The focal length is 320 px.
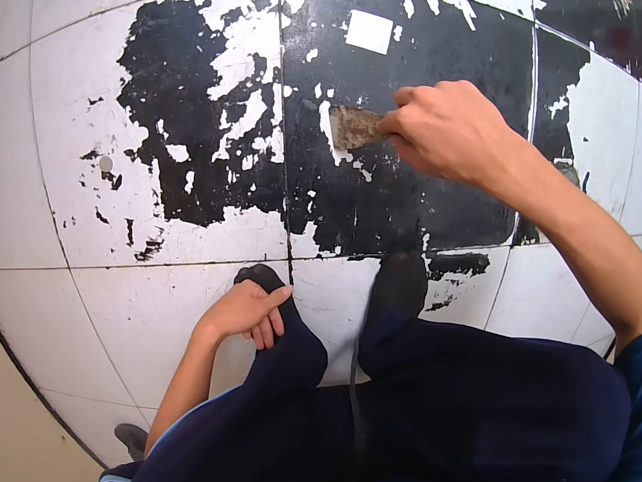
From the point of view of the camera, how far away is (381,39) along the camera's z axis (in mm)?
348

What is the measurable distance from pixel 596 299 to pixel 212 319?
0.438 meters

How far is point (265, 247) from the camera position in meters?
0.463

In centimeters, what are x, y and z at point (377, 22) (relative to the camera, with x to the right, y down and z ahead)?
(7.8, -28.2, 34.0)

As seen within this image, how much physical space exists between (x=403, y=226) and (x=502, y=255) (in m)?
0.226

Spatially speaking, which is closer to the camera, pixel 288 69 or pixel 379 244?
pixel 288 69

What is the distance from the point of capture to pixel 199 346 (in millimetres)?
366

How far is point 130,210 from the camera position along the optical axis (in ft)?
1.350

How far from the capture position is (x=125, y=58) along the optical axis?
0.316 meters

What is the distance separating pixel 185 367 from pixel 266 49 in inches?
16.13

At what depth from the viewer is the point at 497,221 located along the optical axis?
49.2cm

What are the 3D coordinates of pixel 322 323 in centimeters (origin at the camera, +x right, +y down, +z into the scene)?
(0.3, 14.2, 53.7)

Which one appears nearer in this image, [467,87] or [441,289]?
[467,87]

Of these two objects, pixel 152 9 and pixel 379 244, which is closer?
pixel 152 9

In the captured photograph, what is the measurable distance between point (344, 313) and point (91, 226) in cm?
44.6

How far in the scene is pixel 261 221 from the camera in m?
0.445

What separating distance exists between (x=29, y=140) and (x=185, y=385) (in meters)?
0.459

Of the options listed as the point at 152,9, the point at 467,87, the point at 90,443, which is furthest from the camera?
the point at 90,443

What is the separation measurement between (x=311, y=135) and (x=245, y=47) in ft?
0.476

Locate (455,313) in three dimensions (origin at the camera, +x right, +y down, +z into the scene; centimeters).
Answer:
(26.4, 14.0, 57.4)

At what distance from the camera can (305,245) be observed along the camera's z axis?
46.9 centimetres

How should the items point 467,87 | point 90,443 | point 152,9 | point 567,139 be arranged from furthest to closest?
point 90,443, point 567,139, point 152,9, point 467,87

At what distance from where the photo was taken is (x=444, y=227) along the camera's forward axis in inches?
19.05
